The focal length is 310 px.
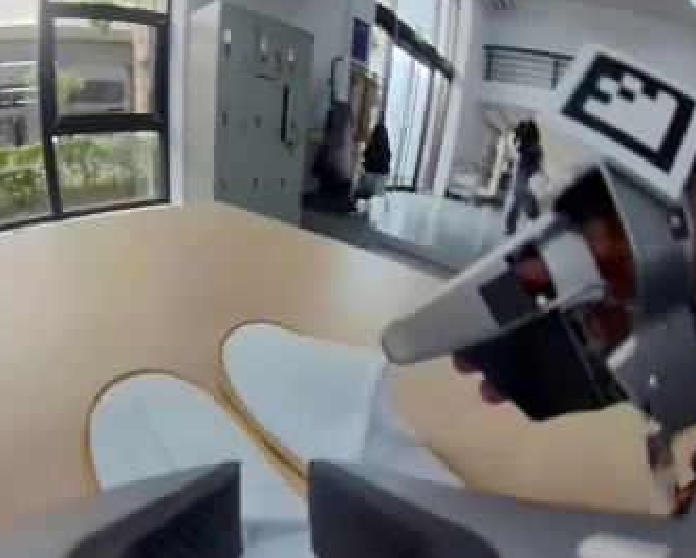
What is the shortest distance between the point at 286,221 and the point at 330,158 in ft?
2.994

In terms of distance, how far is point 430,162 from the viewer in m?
6.033

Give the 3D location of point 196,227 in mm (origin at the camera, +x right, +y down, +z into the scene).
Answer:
(-313, -115, 609)

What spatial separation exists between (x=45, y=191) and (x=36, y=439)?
244.3cm

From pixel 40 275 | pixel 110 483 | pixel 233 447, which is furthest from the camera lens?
pixel 40 275

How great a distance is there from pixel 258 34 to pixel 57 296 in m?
2.284

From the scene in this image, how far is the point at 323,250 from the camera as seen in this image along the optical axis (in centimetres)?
59.5

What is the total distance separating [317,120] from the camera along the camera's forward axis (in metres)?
2.990

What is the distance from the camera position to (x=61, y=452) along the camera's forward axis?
0.428 ft

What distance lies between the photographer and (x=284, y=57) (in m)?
2.047

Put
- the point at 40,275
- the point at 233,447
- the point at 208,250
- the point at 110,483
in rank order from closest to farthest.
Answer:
the point at 110,483
the point at 233,447
the point at 40,275
the point at 208,250

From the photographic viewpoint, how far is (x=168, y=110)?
206.3cm

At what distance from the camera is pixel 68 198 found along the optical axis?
1.680 meters

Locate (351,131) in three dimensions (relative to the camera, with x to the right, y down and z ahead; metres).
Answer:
(0.075, -1.460, 3.067)

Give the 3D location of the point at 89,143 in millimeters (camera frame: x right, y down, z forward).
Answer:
(-1777, -1046, 1696)

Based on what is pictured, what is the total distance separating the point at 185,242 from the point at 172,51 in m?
2.350

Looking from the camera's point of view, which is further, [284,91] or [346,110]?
[346,110]

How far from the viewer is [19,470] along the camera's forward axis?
0.346 feet

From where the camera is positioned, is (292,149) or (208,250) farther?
(292,149)

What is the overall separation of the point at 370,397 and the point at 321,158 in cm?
317.2

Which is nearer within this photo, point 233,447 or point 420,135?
point 233,447

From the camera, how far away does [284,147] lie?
7.706 ft

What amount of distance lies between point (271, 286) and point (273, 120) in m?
2.159
